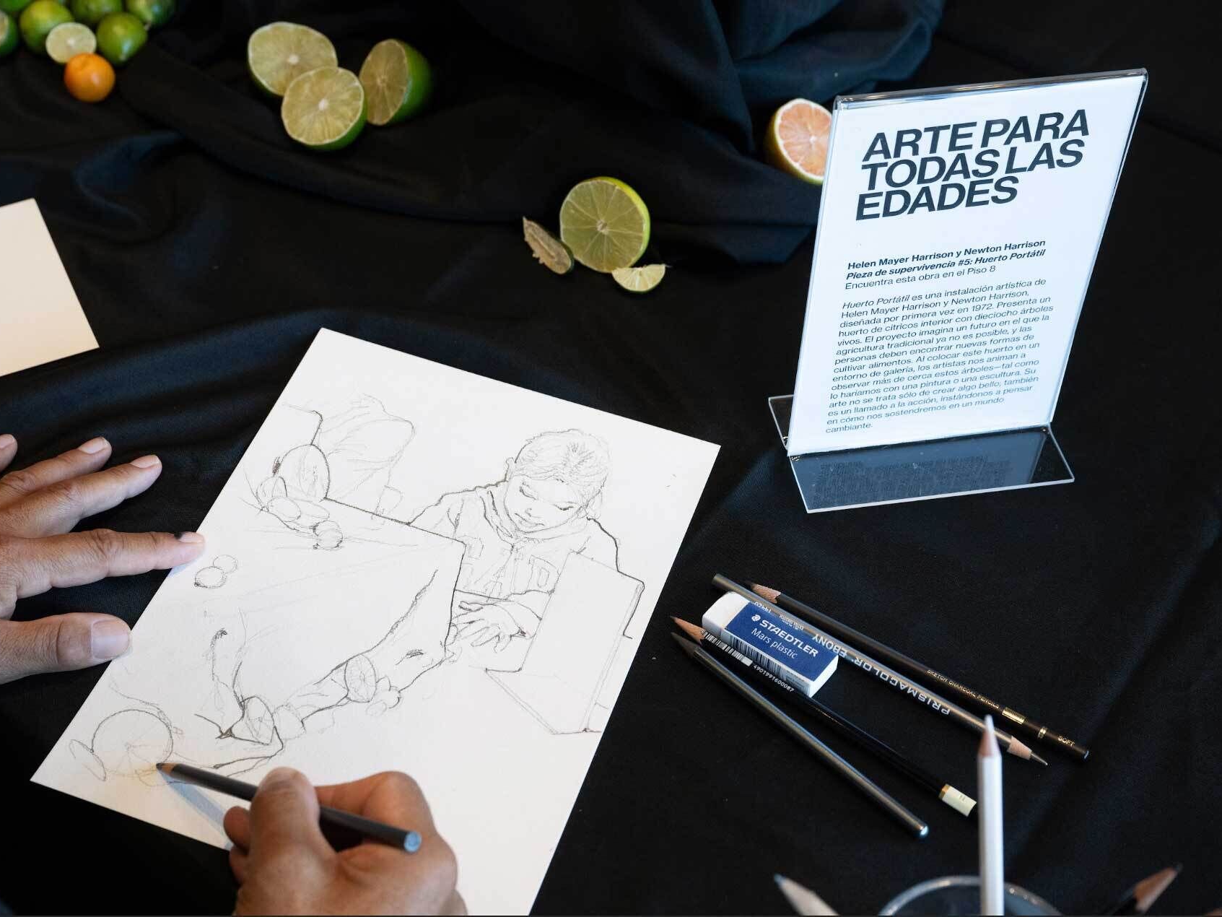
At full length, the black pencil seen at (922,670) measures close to 173 mm.
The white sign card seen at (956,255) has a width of 138 mm.
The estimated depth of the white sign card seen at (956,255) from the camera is 793 mm.
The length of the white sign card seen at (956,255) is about 206 mm.
